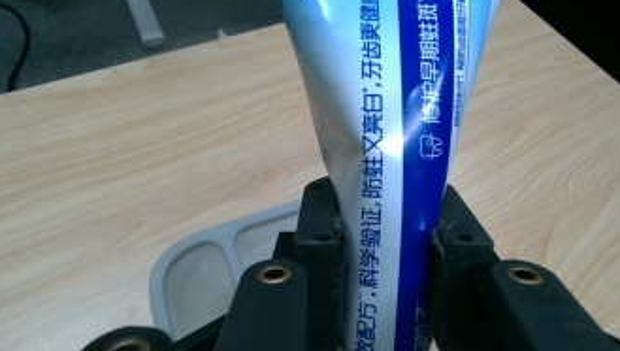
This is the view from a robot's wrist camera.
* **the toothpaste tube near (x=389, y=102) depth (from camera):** 8 cm.
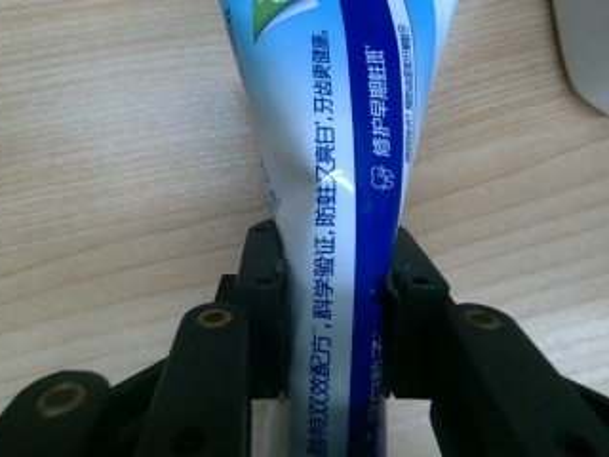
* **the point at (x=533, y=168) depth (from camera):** 13 cm.
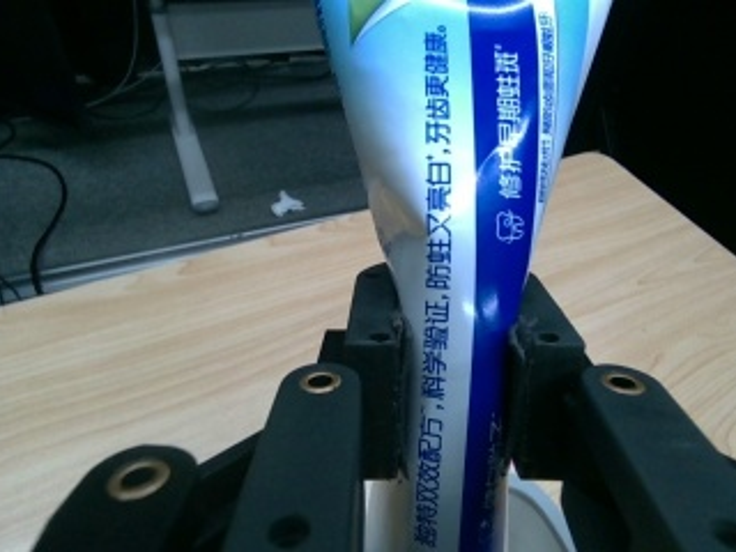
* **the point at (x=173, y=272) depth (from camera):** 39 cm.
